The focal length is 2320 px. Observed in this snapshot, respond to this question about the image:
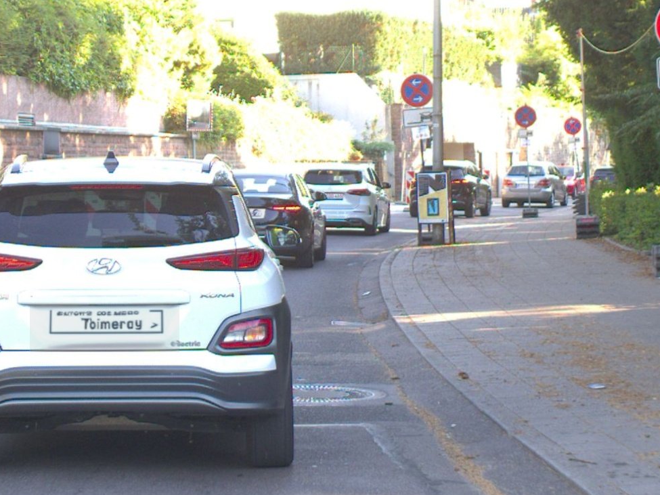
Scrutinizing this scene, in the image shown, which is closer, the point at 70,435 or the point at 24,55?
the point at 70,435

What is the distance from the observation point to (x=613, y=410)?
13.4 metres

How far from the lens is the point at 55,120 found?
5822 centimetres

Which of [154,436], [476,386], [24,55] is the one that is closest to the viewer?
[154,436]

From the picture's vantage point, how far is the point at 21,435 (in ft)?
35.8

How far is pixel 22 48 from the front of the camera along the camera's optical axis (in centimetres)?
5527

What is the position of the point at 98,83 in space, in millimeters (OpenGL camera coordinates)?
(-6141, 4321, -61343)

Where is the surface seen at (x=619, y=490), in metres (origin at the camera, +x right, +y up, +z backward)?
(1.27, -1.06, -10.27)

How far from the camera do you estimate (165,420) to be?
10585 mm

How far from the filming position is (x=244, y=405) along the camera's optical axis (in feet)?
34.7

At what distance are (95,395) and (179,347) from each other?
1.44ft

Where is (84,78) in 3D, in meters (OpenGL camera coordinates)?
(-6.41, 4.36, -60.23)

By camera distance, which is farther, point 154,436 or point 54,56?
point 54,56

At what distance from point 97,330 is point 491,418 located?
375cm

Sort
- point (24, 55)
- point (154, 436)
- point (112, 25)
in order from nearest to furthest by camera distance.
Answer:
point (154, 436)
point (24, 55)
point (112, 25)

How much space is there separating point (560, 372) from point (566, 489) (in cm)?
510

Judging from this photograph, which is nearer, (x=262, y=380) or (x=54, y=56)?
(x=262, y=380)

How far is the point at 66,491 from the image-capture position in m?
10.8

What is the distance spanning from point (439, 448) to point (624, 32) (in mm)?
29095

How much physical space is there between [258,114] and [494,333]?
5657 centimetres

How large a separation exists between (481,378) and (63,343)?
18.1 feet

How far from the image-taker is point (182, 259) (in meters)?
10.6

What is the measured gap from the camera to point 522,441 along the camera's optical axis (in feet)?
40.6
